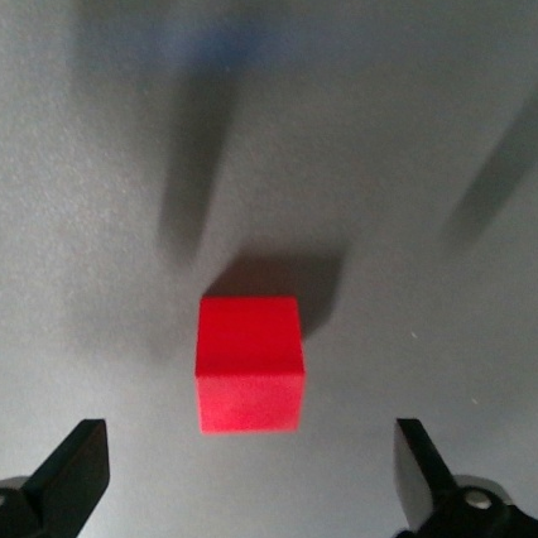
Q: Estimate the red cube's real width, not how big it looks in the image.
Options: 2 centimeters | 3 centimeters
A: 3 centimeters
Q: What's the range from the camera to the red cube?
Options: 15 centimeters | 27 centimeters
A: 15 centimeters
